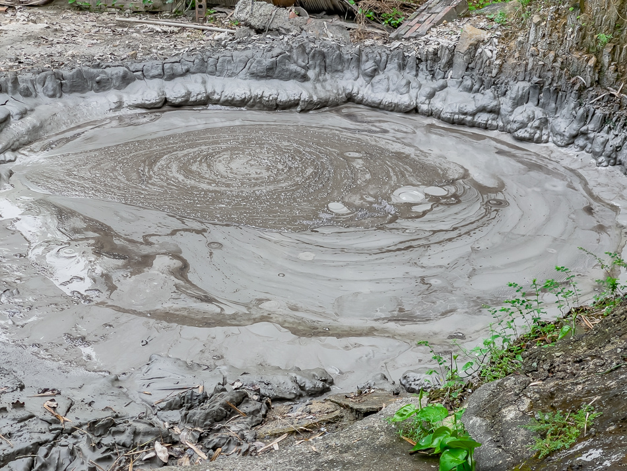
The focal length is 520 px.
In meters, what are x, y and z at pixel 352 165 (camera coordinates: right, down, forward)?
(0.42, -0.74, 5.50)

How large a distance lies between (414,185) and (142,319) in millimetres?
2921

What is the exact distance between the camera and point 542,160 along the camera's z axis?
5.68 m

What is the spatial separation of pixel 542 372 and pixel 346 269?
2.10 metres

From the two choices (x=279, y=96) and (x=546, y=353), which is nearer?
(x=546, y=353)

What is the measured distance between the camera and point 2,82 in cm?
580

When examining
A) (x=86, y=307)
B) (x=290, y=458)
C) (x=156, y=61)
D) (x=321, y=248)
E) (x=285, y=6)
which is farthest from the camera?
(x=285, y=6)

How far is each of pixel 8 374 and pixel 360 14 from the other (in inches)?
264

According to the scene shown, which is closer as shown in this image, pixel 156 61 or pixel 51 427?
pixel 51 427

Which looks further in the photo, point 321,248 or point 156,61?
point 156,61

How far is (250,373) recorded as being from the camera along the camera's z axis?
3.09m

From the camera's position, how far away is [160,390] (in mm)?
2885

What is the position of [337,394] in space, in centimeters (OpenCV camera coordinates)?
(14, 92, 300)

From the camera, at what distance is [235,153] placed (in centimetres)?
561

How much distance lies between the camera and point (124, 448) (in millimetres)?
2352

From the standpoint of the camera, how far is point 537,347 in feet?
8.17

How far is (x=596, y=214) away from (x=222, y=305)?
3.47 metres

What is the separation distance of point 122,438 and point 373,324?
1772 mm

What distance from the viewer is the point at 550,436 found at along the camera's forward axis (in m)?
1.58

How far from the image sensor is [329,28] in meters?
7.29

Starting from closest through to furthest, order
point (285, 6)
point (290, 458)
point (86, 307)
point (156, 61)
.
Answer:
point (290, 458) < point (86, 307) < point (156, 61) < point (285, 6)

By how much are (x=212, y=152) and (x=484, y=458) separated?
4559mm

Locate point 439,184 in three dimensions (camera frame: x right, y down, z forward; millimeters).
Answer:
(1255, -505, 5164)
